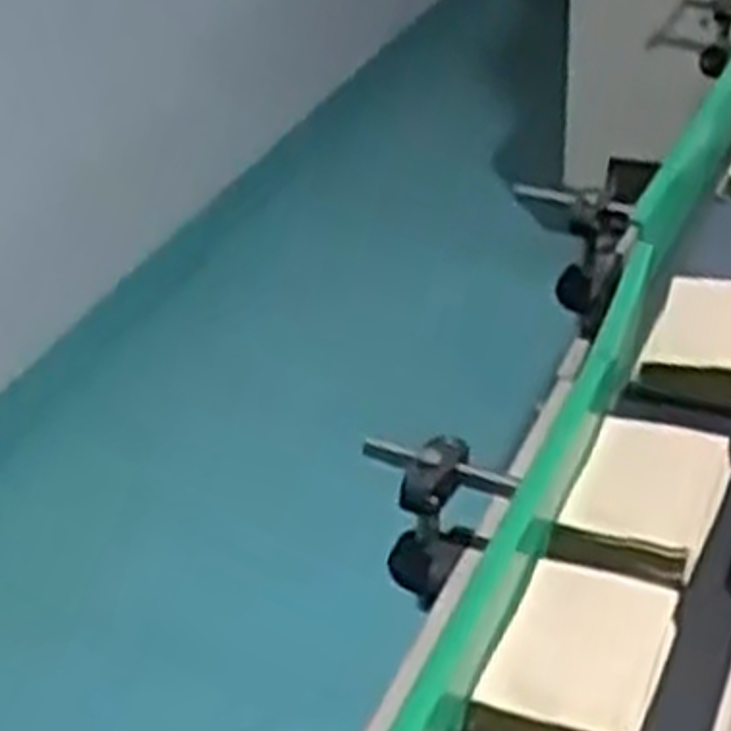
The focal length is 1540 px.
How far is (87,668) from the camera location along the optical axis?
2.099m

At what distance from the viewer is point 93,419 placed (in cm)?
214.8

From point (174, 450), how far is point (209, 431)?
5.5 centimetres

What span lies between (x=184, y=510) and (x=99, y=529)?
0.387 feet

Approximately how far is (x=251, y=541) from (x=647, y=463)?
1.402 metres

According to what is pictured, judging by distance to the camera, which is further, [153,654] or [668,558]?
[153,654]

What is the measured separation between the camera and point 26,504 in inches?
82.79

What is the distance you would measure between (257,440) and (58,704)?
446mm

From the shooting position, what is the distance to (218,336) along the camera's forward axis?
2233 mm

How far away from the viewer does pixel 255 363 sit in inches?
88.22

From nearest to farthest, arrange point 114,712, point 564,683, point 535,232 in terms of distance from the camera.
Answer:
point 564,683 → point 114,712 → point 535,232

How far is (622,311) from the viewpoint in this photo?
89.4cm

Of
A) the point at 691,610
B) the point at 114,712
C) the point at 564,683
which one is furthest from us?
the point at 114,712

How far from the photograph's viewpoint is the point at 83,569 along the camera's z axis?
6.958 feet

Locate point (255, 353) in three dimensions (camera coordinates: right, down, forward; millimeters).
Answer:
(-158, -16, 2243)

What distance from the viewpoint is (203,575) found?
6.996ft

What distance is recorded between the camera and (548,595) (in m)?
0.689

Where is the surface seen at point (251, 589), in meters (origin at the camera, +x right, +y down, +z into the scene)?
(-0.157, 0.309, 2.132)

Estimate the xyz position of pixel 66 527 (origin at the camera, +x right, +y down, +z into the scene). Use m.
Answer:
(-0.409, 0.223, 2.133)

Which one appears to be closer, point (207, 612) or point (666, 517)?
point (666, 517)

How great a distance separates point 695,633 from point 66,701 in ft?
4.964

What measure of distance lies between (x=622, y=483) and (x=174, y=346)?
58.52 inches

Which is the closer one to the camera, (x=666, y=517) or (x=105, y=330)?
(x=666, y=517)
